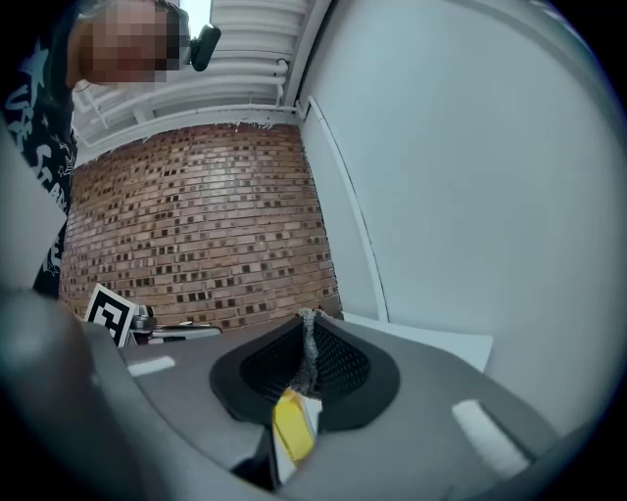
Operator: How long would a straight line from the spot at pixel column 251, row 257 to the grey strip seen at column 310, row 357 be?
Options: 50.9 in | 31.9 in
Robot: 31.9 in
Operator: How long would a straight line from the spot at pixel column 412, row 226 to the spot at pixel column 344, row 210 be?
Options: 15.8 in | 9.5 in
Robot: 15.8 in
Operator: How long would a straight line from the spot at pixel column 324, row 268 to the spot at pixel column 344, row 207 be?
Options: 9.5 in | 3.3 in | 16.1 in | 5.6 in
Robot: 16.1 in
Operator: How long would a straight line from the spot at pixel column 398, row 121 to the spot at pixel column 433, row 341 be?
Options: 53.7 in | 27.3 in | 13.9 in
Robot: 27.3 in
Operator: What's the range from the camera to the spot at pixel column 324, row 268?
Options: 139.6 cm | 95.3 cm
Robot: 95.3 cm
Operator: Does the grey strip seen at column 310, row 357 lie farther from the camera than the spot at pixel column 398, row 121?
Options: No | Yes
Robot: No
